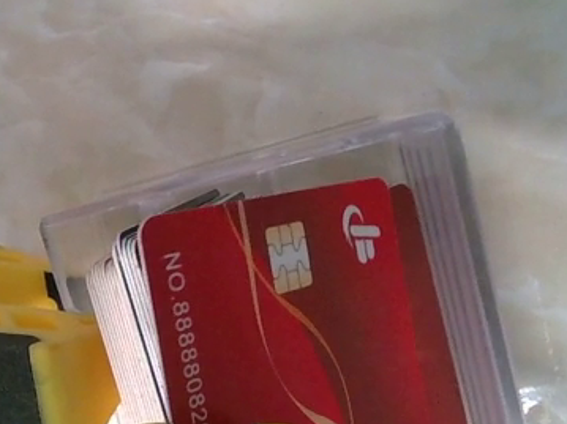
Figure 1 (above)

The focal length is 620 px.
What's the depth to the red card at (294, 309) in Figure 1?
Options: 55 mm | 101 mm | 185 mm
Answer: 101 mm
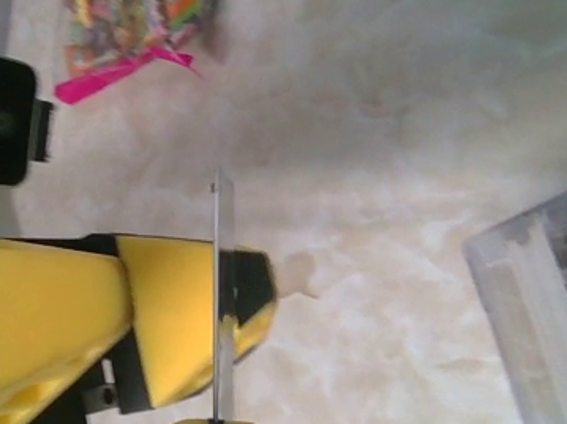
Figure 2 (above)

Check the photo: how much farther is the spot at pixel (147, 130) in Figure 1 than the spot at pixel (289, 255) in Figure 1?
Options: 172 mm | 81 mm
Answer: 81 mm
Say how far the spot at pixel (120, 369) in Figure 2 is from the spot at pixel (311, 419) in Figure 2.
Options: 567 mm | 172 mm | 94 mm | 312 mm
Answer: 172 mm
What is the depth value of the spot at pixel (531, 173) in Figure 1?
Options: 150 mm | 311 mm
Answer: 150 mm
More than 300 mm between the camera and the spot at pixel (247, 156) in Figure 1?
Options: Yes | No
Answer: No
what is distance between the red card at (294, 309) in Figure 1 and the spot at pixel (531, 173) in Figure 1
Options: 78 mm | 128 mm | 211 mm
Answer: 78 mm
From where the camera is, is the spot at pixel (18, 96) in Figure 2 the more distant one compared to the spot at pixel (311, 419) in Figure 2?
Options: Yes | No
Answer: No
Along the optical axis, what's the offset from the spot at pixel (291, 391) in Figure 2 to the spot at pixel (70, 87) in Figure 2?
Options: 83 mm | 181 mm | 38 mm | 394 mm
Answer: 181 mm
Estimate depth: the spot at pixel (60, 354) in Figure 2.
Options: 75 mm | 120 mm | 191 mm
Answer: 120 mm
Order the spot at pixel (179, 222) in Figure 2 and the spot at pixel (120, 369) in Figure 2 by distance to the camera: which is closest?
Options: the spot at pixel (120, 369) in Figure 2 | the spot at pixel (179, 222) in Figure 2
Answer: the spot at pixel (120, 369) in Figure 2
